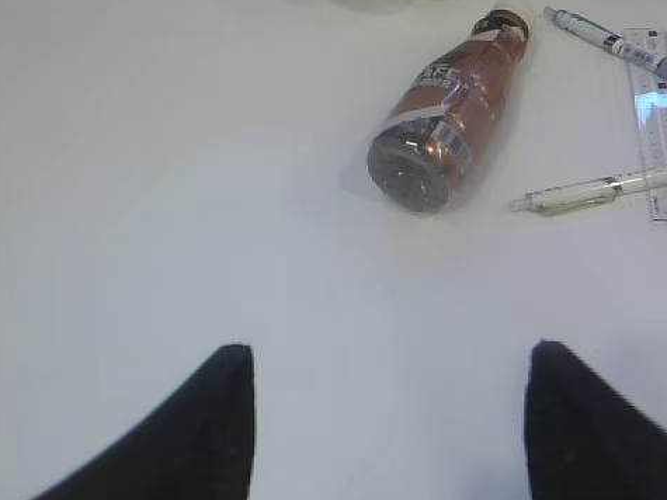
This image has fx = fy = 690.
The coffee bottle at <454, 107> is located 11.0 in from the end effector's fingertips.
Depth-wise, along the approach, the ruler at <660, 122> lies in front of the fingers by 12.7 in.
Compared with the jaws, the ruler at <660, 122> is off to the right.
